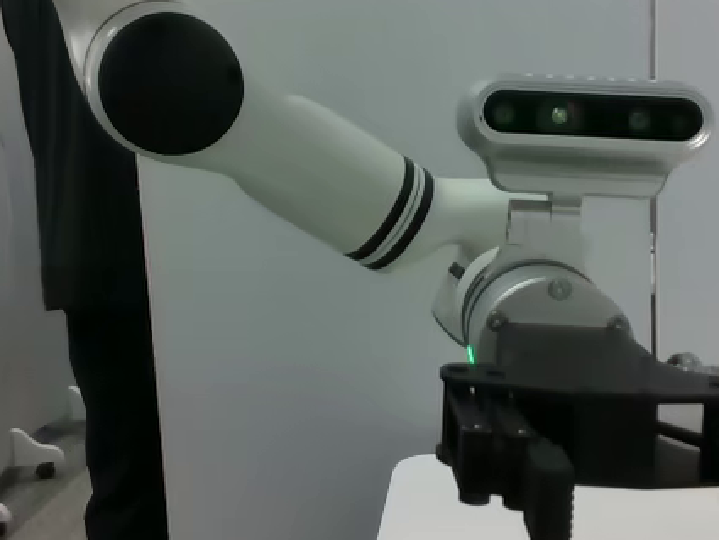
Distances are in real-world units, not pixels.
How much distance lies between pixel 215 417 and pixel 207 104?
49.1 cm

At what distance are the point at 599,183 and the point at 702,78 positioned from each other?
0.35 metres

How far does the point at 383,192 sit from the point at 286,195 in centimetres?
4.5

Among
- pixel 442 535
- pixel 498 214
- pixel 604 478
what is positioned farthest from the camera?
pixel 442 535

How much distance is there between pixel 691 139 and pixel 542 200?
2.74 inches

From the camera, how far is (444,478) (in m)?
0.74

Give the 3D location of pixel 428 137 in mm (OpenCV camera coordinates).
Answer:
(53, -102, 782)

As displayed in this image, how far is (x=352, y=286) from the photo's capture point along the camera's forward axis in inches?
31.96

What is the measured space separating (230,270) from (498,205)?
0.38 m

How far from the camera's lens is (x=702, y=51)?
74.0cm

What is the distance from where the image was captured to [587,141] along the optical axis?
0.43 meters

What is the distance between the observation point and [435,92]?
0.77 meters

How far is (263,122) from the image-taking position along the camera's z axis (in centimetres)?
42.1

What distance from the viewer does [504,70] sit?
2.498 feet

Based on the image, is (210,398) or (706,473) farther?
(210,398)

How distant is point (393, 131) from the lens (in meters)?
0.78

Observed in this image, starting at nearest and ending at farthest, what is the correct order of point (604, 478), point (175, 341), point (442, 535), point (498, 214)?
point (604, 478) → point (498, 214) → point (442, 535) → point (175, 341)

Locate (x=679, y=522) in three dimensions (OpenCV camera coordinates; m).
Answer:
(0.204, 0.160, 0.665)

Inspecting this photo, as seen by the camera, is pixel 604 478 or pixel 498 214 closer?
pixel 604 478

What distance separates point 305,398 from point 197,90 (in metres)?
0.47

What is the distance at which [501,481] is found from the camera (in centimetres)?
35.5

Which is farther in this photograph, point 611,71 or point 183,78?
point 611,71

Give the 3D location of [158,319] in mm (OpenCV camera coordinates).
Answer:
(-164, 40, 839)
